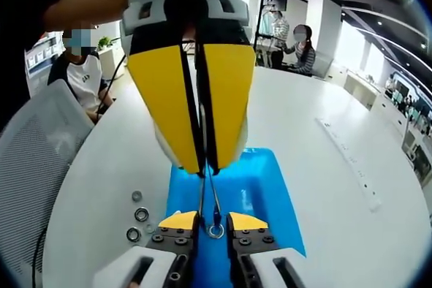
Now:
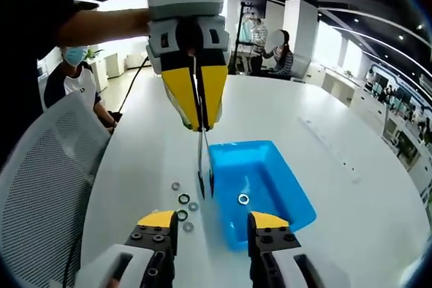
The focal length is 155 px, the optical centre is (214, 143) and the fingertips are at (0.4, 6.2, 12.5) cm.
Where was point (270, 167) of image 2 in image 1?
[265, 184]
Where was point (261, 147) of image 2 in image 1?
[259, 157]
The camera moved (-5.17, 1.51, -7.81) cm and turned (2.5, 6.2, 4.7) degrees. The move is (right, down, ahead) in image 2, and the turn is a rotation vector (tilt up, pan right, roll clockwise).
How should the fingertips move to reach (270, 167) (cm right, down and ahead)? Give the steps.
In image 1: (265, 184)
Lens distortion: small
With the camera's turn undone = (265, 184) rotated by (-2.5, -6.2, -4.7) degrees = (251, 186)
Disparity in x = 251 − 270 = -19 px
Pixels from centre = 251 − 214 = 37 px
Depth = (focal length × move right − pixels from centre × move ahead) / disparity = (155 × (-5.17) − 37 × (-7.81)) / (-19) = (-801.35 − (-288.97)) / (-19) = -512.38 / (-19) = 27.0 cm
Right of the camera ≈ 10.3 cm
Down from the camera ≈ 4.4 cm
From the fingertips = (right, down, depth) − fingertips = (10.3, 4.4, 27.0) − (0.4, 6.2, 12.5) = (9.9, -1.8, 14.5) cm
Between the fingers? no
